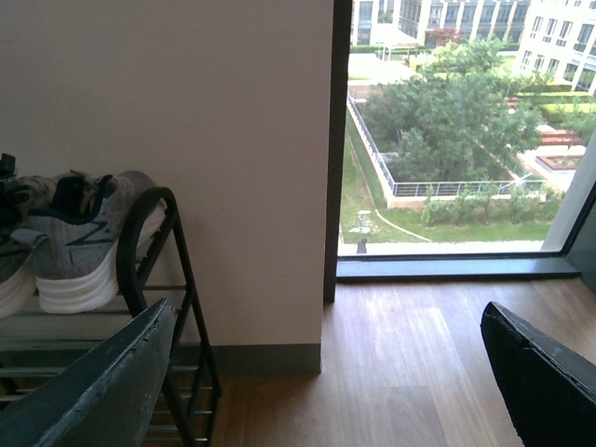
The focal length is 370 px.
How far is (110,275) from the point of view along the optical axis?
15.90 inches

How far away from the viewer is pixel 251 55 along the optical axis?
488 mm

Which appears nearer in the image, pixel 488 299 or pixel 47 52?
pixel 47 52

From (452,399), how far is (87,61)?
94.6 cm

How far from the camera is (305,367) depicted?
868mm

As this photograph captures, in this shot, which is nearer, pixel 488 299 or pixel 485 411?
pixel 485 411

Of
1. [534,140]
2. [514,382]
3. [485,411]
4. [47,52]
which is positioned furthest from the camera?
[534,140]

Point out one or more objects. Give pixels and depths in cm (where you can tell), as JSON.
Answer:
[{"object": "rack", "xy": [140, 233], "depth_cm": 43.0}, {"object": "sneaker", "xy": [74, 250], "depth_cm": 37.5}, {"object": "tall window", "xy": [447, 130]}]

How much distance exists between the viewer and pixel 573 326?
3.338 ft

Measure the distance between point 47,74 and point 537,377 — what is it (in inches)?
24.00

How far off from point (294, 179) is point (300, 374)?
0.524 meters

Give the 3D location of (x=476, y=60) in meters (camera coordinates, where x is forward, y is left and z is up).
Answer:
(0.866, -0.419, 0.394)

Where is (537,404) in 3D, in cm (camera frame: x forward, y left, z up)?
(7.9, -5.1, -3.8)

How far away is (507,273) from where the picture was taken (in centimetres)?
117.2

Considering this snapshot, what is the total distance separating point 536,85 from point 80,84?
989 millimetres

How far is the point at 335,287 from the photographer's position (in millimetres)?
1145

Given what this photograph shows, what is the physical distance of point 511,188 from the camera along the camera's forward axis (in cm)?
109.3

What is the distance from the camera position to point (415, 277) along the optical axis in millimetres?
1162
